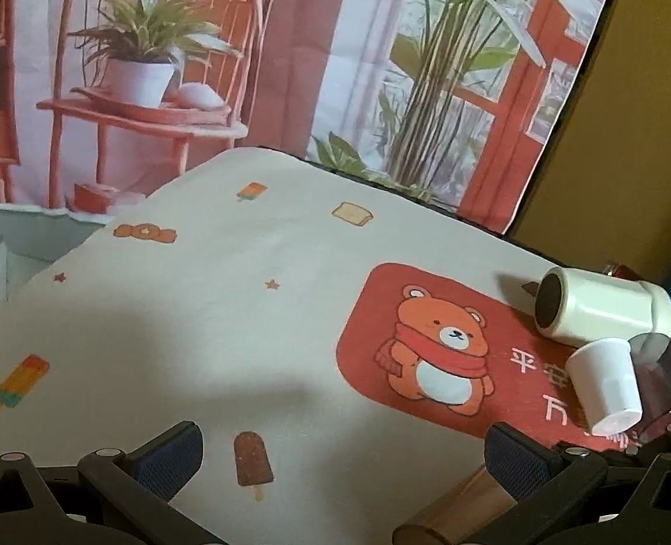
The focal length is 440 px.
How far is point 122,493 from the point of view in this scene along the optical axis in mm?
72

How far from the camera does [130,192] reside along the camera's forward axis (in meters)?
0.801

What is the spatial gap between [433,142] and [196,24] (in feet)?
1.419

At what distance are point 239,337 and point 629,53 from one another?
666 millimetres

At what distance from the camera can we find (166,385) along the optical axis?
25.8 centimetres

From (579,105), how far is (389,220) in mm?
403

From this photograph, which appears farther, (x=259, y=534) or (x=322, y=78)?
(x=322, y=78)

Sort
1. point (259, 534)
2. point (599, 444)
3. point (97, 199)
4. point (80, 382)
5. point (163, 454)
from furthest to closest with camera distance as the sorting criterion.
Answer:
point (97, 199) → point (599, 444) → point (80, 382) → point (259, 534) → point (163, 454)

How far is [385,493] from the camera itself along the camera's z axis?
0.768 ft

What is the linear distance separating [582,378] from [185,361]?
1.011 feet

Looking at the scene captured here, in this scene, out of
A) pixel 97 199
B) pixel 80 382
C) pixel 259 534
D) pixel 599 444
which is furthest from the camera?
pixel 97 199

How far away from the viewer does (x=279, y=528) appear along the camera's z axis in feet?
0.669

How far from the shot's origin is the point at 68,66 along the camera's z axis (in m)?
0.647

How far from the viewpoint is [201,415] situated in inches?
9.76

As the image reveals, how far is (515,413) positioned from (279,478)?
189 mm

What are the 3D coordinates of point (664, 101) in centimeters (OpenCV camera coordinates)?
(46.9, -26.4, 47.3)

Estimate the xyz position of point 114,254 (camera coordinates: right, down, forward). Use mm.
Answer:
(-188, -19, 343)

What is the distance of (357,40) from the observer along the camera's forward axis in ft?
2.013

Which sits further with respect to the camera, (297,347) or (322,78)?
(322,78)

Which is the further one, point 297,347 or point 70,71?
point 70,71

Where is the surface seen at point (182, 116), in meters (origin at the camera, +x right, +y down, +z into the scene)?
(-0.262, -0.275, 0.702)

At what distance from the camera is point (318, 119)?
69.9 centimetres

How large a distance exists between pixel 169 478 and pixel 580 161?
0.715m
